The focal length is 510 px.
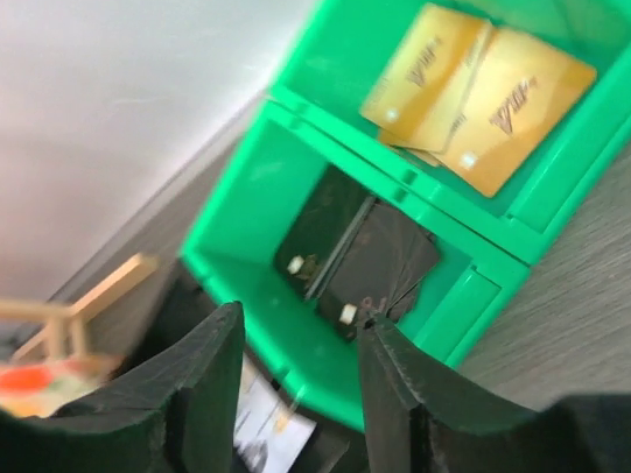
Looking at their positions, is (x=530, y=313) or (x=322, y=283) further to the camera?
(x=322, y=283)

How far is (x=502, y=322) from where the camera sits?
0.912ft

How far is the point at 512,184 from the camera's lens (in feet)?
0.947

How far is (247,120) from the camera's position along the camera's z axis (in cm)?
45.8

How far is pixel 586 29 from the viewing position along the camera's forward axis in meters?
0.252

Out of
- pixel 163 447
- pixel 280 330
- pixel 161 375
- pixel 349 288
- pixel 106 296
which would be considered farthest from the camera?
pixel 106 296

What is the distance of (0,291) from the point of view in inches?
23.33

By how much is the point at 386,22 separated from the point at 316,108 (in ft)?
0.313

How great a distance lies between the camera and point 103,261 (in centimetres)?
56.6

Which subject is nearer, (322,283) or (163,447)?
(163,447)

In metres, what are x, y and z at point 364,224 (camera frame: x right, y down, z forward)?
(0.033, -0.008, 0.339)

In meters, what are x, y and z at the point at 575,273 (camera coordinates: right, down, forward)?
(0.135, 0.019, 0.261)

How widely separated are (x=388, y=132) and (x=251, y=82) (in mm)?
166

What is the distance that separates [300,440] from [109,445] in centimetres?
30.5

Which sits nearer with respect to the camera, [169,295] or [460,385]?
[460,385]

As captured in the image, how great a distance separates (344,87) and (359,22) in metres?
0.041

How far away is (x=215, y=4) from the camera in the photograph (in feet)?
1.244

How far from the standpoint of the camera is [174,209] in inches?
19.70

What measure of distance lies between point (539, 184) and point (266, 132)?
0.546ft

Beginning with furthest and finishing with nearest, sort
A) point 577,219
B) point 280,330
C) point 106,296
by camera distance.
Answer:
point 106,296 > point 280,330 > point 577,219

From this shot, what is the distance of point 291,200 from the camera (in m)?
0.367

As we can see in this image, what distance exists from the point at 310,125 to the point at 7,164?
0.311m

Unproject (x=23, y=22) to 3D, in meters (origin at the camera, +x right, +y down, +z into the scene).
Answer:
(-0.199, -0.146, 0.345)
